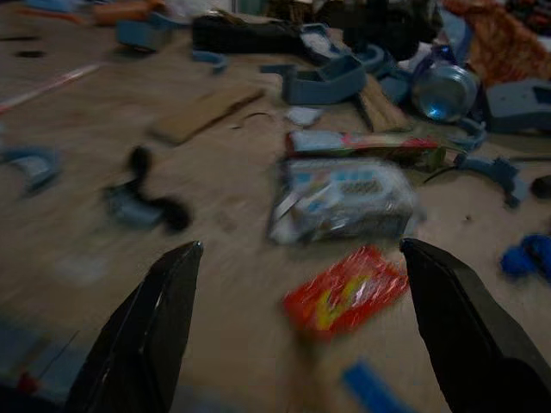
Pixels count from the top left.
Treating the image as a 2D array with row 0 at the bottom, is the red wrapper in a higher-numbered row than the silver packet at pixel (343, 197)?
no

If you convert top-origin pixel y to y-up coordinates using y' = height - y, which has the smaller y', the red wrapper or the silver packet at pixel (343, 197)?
the red wrapper

